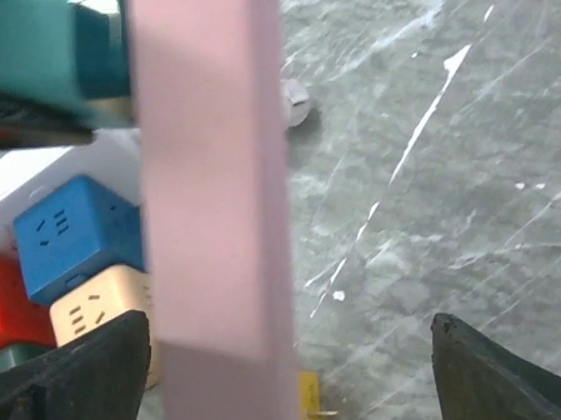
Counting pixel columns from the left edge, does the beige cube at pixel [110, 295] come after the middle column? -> no
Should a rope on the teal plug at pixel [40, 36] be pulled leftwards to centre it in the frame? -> no
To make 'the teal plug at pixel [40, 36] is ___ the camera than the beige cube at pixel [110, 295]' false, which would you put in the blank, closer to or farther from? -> farther from
